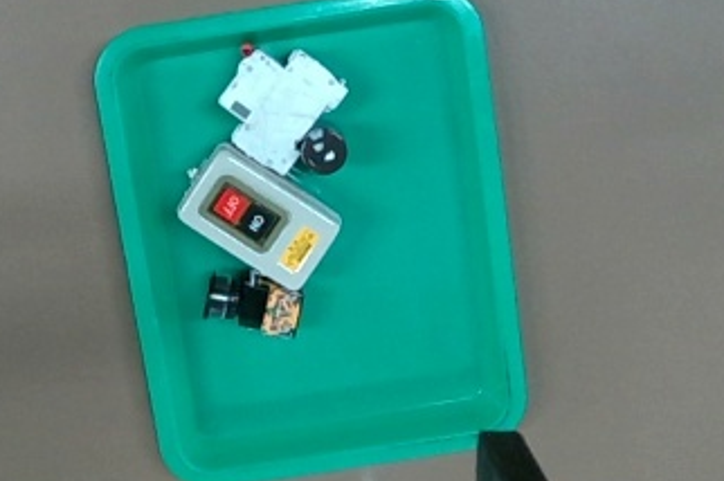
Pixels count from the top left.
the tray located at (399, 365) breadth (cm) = 26
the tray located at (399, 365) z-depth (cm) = 64
